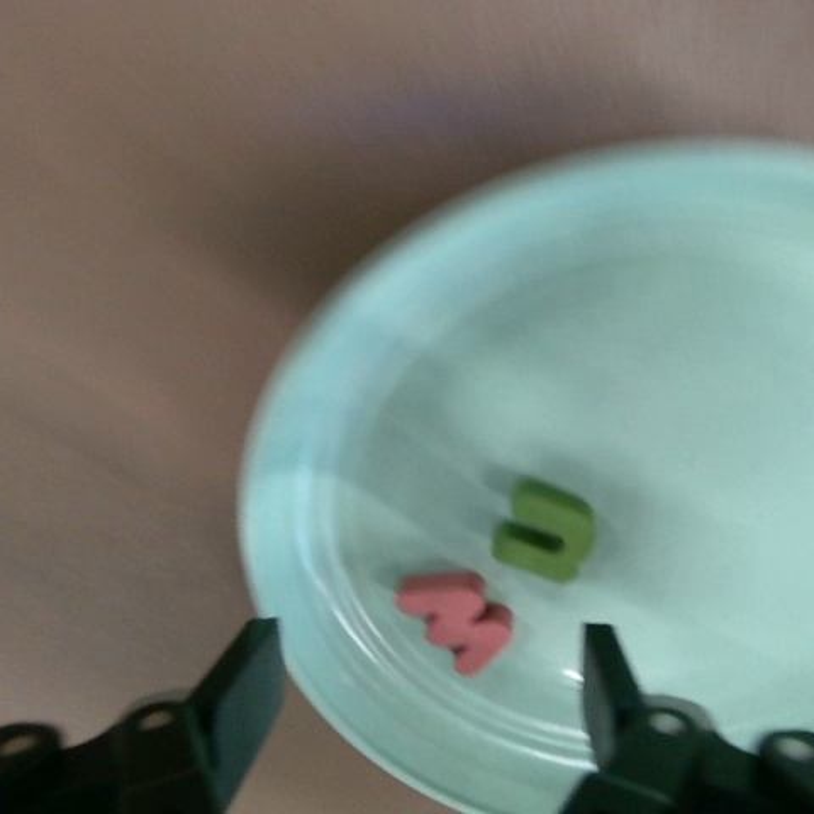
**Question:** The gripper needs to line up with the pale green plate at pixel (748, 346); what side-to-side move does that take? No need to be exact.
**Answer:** For the pale green plate at pixel (748, 346): 7 cm to the right.

